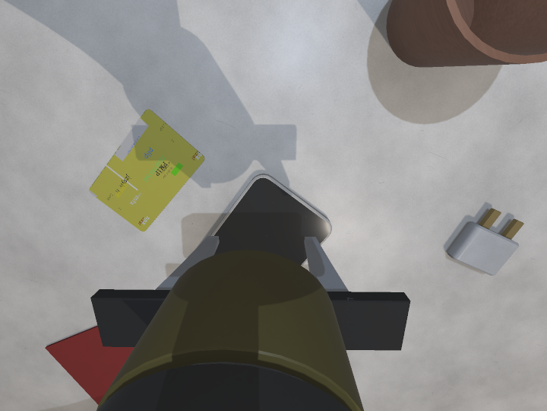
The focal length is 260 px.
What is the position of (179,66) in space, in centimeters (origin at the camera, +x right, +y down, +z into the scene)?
(-6.5, -9.6, 18.2)

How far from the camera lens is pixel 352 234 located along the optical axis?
0.221 metres

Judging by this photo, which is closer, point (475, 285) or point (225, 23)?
point (225, 23)

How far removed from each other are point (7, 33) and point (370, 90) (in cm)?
25.1

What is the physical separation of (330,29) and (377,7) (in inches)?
1.25

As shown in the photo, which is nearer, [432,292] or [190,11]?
[190,11]

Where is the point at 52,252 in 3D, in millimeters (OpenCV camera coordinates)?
(-194, 41, 230)

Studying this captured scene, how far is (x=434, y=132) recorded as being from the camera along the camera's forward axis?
19.4 cm

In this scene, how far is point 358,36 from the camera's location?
175 mm

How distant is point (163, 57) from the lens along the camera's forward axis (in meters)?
0.181

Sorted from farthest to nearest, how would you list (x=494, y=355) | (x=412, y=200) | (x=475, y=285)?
(x=494, y=355) → (x=475, y=285) → (x=412, y=200)

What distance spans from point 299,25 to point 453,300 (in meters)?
0.262

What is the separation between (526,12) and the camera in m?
0.135

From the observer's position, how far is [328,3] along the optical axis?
0.556 feet

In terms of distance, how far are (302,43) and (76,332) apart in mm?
328

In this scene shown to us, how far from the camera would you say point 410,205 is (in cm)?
21.2

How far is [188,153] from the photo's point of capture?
20.0 centimetres
